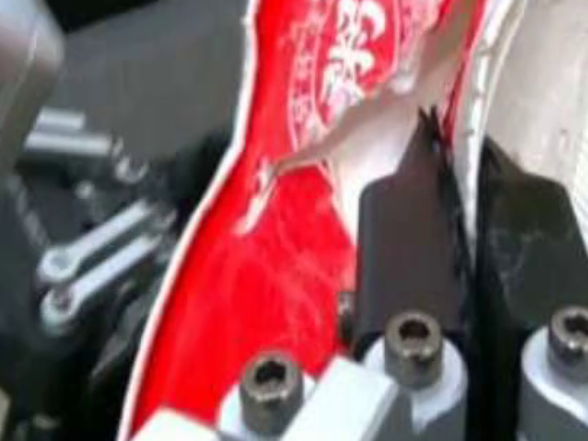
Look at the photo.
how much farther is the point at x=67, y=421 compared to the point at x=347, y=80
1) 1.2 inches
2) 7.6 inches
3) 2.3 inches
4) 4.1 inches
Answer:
4
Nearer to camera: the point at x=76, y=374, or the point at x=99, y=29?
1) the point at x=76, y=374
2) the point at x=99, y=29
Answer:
1
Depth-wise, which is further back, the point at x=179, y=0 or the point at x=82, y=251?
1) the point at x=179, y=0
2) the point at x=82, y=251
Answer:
1
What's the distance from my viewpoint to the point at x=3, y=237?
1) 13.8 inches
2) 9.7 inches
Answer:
2
